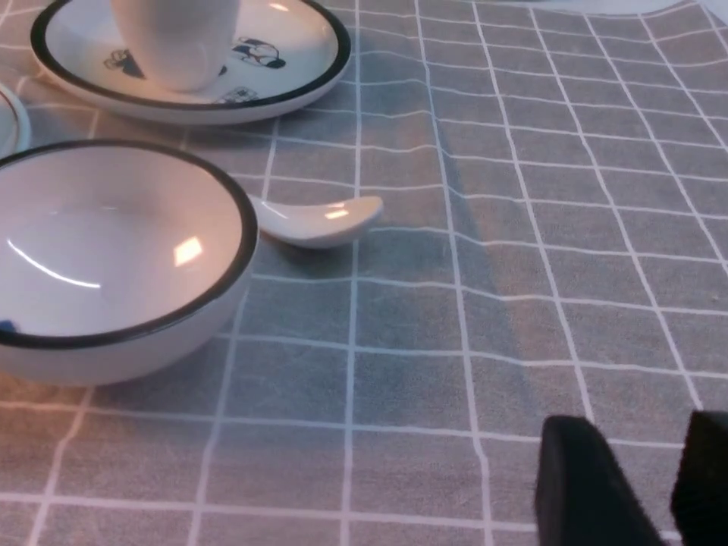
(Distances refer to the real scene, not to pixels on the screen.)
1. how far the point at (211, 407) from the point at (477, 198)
Estimated: 0.190 m.
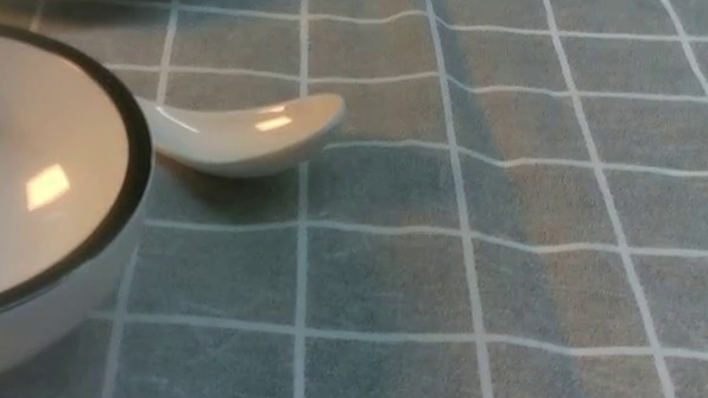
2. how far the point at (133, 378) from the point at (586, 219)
Estimated: 0.148 m.
